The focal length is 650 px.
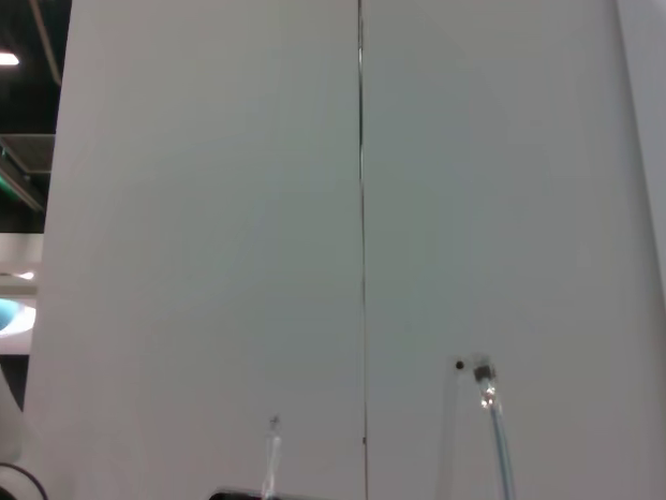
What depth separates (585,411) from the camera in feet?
2.401

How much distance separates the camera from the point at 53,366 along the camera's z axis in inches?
30.81

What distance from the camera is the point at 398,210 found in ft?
2.598

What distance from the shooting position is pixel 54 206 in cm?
82.5

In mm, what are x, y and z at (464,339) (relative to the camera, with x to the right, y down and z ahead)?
(154, 105, 758)

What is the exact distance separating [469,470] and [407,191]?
0.331 meters

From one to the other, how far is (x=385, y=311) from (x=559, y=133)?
1.007 feet

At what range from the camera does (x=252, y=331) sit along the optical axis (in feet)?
2.548

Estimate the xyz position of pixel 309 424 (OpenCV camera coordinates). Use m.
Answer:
(-0.027, 0.201, 0.750)

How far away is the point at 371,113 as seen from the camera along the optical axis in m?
0.818

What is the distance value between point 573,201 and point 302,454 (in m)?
0.437

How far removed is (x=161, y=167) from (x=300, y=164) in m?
0.176

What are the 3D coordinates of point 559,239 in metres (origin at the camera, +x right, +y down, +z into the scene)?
(0.269, -0.012, 0.774)

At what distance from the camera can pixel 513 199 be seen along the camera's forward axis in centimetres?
78.7

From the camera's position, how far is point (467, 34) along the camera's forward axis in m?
0.835

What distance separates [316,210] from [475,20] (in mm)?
321

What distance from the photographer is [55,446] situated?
761 millimetres

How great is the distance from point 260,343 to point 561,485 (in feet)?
1.224
